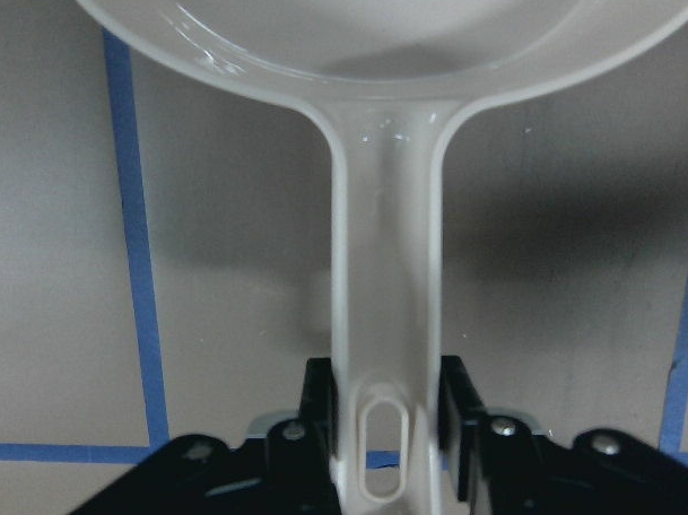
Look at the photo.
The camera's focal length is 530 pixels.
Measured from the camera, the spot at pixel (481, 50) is 20 centimeters away.
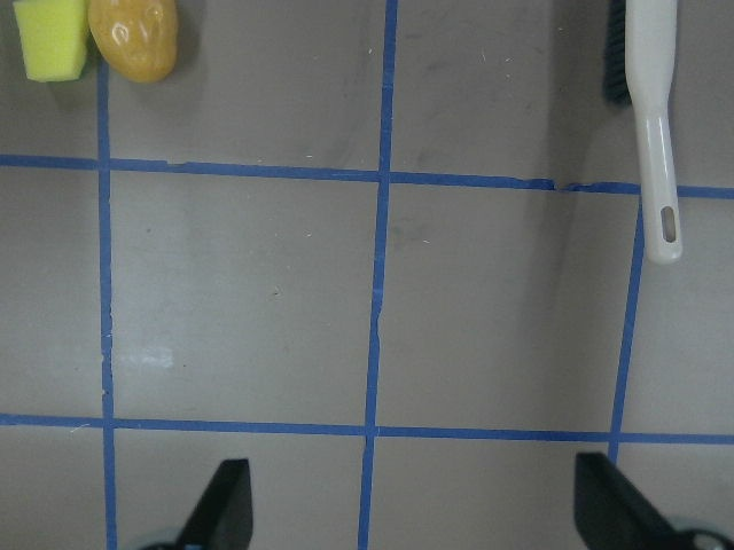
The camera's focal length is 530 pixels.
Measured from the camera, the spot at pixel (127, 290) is 48 centimeters away.
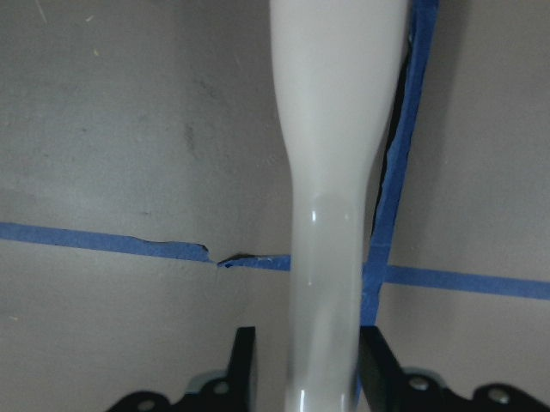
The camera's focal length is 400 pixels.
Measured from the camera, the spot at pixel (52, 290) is 22 centimeters away.
